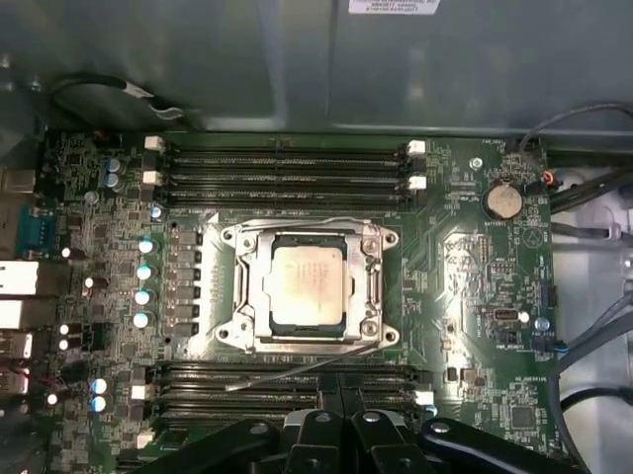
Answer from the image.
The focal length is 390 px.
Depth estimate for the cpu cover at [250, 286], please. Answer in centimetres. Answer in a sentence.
It's 21.9 cm away.
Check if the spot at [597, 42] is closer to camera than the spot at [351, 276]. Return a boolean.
true
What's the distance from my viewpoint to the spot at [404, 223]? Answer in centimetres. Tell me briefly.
Somewhere near 23.0 cm.
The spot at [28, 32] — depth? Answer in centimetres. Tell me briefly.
15.1 cm.
